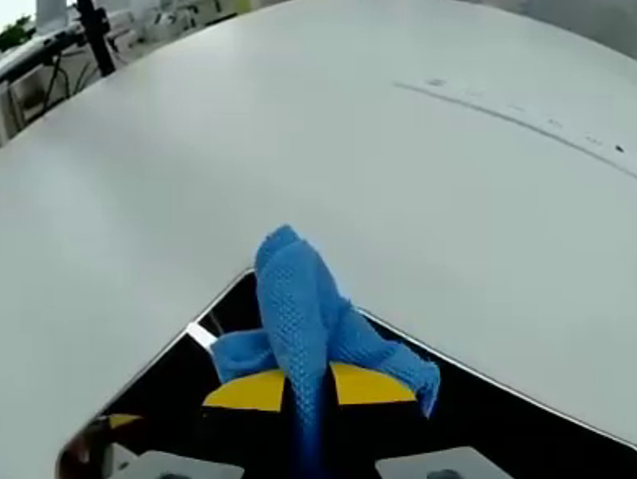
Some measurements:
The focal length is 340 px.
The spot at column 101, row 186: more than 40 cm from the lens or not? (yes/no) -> no
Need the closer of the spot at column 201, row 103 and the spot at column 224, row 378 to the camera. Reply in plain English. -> The spot at column 224, row 378 is nearer the lens.
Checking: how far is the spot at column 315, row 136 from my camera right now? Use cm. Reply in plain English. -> It's roughly 25.3 cm from the lens.
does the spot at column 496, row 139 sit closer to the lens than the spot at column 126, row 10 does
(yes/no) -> yes
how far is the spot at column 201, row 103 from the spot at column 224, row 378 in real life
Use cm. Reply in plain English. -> Roughly 28.4 cm.
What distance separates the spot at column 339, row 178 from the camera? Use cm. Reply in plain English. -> Looks like 21.7 cm.
